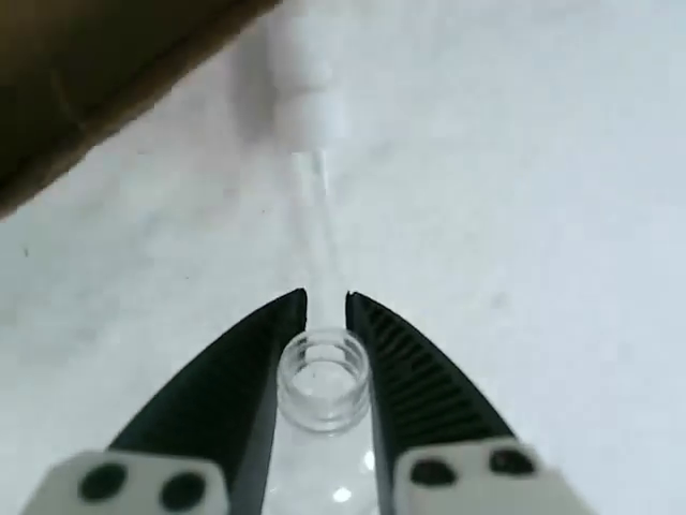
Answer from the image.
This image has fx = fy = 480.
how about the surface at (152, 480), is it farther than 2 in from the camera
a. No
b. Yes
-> b
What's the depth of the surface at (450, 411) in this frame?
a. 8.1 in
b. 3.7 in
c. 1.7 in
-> b
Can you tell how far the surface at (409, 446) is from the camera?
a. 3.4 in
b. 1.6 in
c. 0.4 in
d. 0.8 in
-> a
